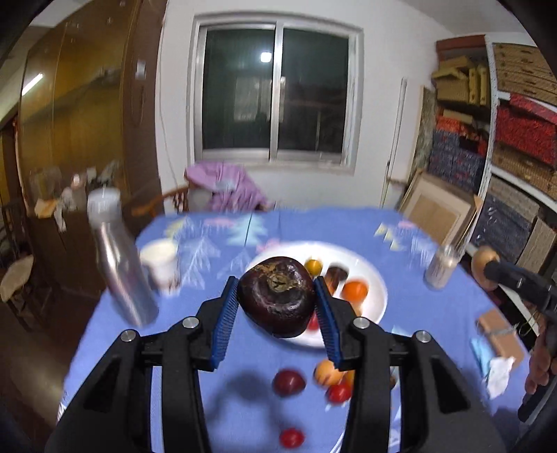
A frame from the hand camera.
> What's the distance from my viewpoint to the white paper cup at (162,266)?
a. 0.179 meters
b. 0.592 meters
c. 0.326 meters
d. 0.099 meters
c. 0.326 meters
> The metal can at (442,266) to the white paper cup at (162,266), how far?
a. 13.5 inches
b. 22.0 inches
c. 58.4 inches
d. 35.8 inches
b. 22.0 inches
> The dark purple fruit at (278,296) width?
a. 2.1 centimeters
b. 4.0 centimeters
b. 4.0 centimeters
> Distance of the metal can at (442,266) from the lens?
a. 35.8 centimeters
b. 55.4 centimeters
a. 35.8 centimeters
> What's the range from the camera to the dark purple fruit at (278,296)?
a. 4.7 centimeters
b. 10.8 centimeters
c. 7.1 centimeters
b. 10.8 centimeters
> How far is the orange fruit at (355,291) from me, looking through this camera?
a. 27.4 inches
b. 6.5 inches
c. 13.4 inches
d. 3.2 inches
c. 13.4 inches
